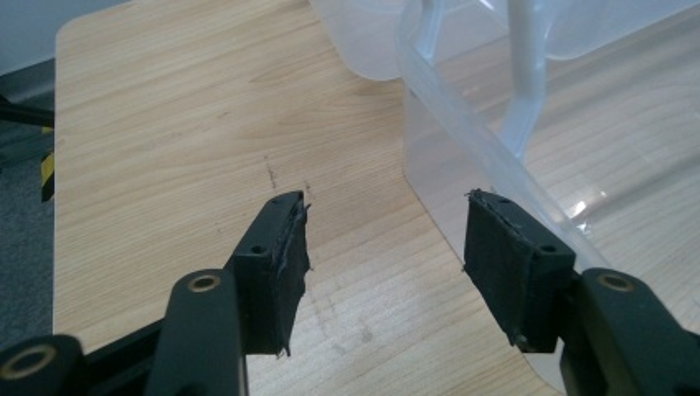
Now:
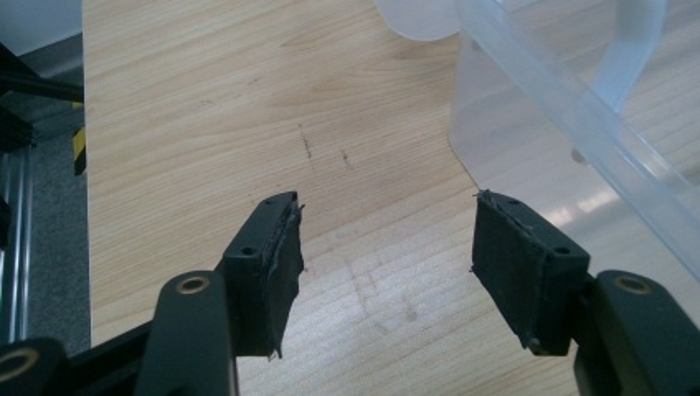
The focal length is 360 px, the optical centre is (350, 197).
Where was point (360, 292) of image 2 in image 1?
[320, 316]
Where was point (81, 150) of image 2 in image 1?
[49, 177]
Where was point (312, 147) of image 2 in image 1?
[277, 178]
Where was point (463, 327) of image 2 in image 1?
[414, 346]
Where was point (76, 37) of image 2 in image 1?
[48, 62]
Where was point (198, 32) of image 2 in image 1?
[171, 67]
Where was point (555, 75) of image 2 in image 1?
[470, 123]
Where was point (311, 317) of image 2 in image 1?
hidden
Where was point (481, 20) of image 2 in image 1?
[415, 72]
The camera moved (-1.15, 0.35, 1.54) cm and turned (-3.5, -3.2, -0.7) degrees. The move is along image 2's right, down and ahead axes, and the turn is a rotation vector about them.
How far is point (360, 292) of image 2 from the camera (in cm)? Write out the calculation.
In image 1: (320, 316)
Lens distortion: small
Corrected for the turn = (320, 316) rotated by (3.5, 3.2, 0.7) degrees = (339, 291)
Parallax in x = 339 - 360 = -21 px
Pixels from centre = 339 - 350 = -11 px
Depth = (focal length * move right - pixels from centre * move ahead) / parallax = (360 * (-1.15) - (-11) * 1.54) / (-21) = (-414 - (-16.94)) / (-21) = -397.06 / (-21) = 18.9 cm
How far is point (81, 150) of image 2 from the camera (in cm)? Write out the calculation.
In image 1: (49, 177)
Lens distortion: small
Corrected for the turn = (49, 177) rotated by (3.5, 3.2, 0.7) degrees = (81, 153)
Parallax in y = 153 - 150 = 3 px, too small to triangulate
Depth by eye ~ 108.0 cm
